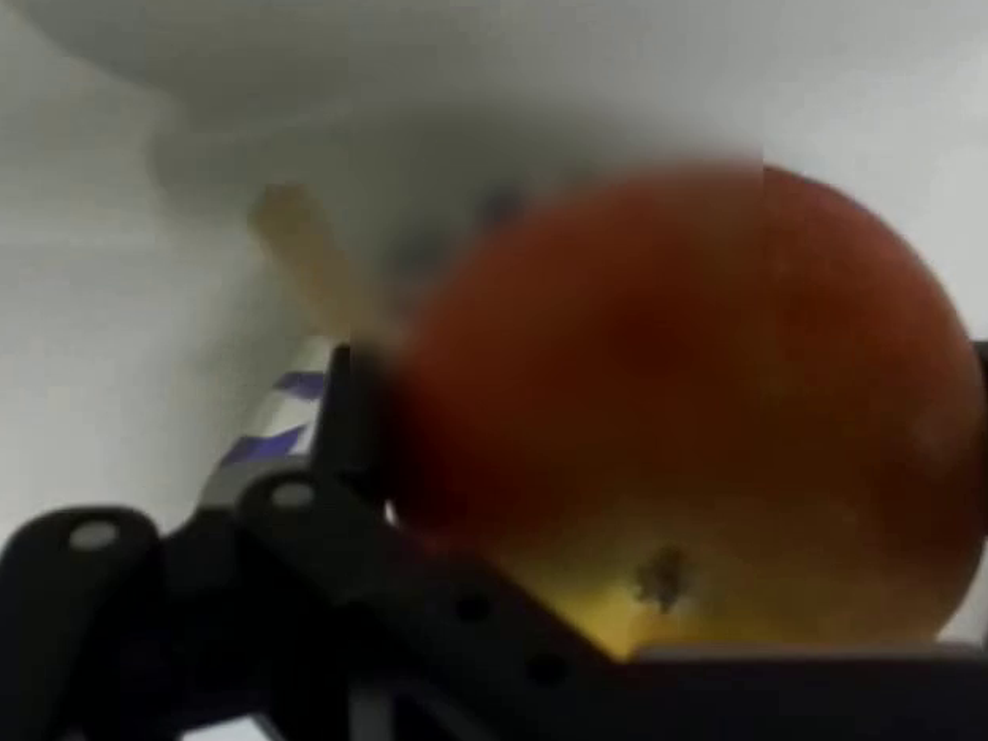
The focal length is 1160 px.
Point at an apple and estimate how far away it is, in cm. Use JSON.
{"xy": [692, 442], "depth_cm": 12.3}
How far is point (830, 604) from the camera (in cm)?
12.6
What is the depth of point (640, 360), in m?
0.126
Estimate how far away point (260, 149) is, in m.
0.211
